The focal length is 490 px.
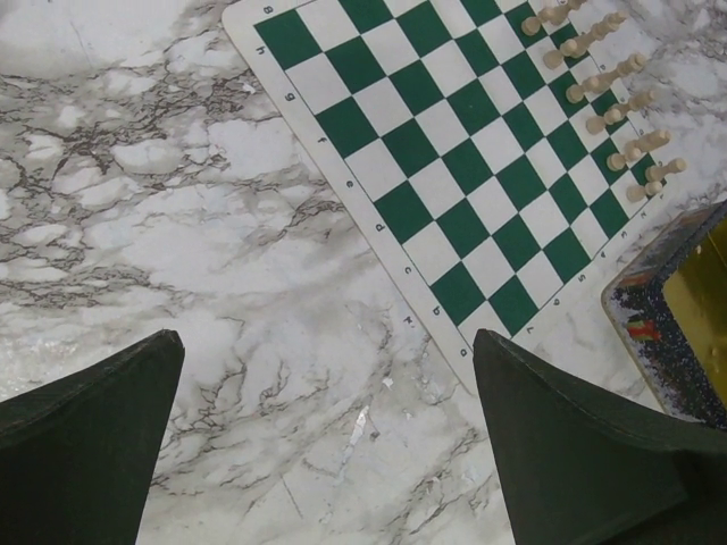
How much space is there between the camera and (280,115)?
34.0 centimetres

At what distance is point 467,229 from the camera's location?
389 mm

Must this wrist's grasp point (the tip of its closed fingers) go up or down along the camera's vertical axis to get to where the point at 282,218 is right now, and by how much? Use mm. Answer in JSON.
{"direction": "up", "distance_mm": 57}

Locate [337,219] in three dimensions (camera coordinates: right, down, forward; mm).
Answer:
(-18, -37, 346)

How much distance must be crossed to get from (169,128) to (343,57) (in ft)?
0.47

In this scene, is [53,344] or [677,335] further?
[677,335]

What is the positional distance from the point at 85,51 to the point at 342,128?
0.557 ft

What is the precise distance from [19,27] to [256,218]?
175mm

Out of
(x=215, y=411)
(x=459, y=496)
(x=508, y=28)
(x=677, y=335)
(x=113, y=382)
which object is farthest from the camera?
(x=508, y=28)

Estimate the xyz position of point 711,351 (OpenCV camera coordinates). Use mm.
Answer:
(342, 78, 488)

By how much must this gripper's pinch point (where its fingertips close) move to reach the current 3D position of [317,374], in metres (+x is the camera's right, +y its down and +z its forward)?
(-0.019, 0.046, 0.174)

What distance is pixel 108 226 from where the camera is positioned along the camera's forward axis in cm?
28.5

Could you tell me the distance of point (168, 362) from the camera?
5.36 inches

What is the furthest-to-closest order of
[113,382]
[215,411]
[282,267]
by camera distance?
1. [282,267]
2. [215,411]
3. [113,382]

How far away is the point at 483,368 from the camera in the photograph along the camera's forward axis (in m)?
0.14

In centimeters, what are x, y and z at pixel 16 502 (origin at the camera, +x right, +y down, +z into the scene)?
(-5.3, 3.5, 7.3)

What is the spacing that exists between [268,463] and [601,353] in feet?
0.97

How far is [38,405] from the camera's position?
8.5cm

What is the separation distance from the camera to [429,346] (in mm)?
360

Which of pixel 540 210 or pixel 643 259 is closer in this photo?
pixel 540 210

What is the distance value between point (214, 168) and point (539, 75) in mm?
308

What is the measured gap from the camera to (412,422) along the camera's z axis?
0.34 metres

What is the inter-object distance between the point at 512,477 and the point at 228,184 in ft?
0.85

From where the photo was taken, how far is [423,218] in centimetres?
37.4

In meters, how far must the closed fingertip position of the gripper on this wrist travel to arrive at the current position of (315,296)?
0.18

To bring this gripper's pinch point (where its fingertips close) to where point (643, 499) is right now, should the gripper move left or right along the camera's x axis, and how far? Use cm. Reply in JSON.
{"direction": "right", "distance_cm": 4.9}

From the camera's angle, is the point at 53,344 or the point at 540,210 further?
the point at 540,210
